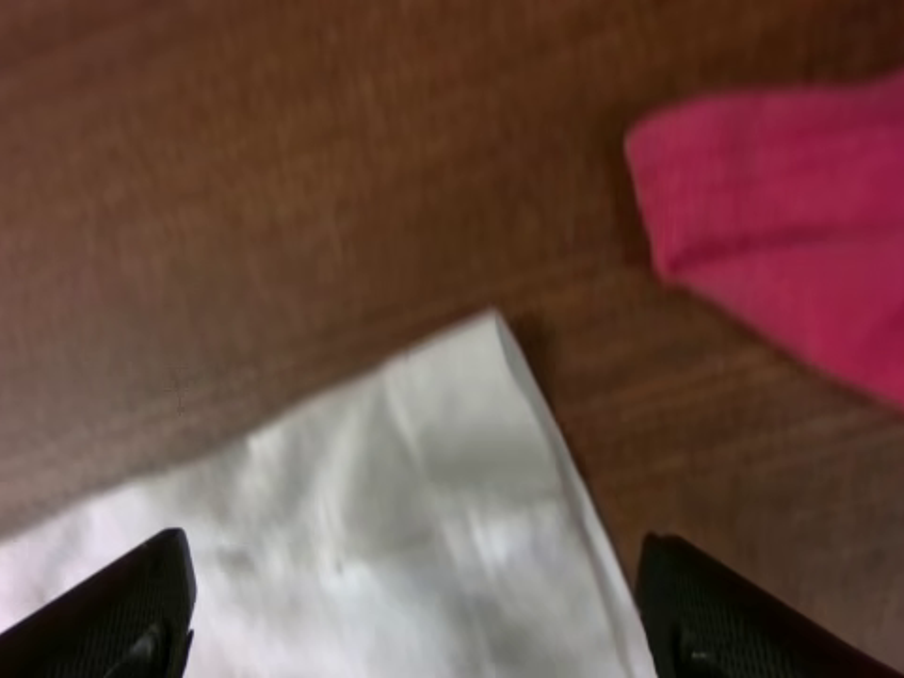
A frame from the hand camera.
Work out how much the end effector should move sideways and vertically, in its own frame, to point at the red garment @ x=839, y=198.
The alignment correction needed for the red garment @ x=839, y=198 in gripper coordinates is 2.9 in right and 1.9 in up.
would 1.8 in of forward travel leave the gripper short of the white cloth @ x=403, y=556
No
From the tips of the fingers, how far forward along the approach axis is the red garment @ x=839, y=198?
Approx. 1.5 in.
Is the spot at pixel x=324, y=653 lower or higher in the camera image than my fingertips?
The spot at pixel x=324, y=653 is lower in the camera image.
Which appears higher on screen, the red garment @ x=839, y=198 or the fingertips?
In the image, the red garment @ x=839, y=198 appears higher than the fingertips.
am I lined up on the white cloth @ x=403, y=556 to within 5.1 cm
Yes
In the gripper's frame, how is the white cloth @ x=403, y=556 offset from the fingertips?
It's 0.2 in left, 0.9 in down and 0.9 in forward in the gripper's frame.
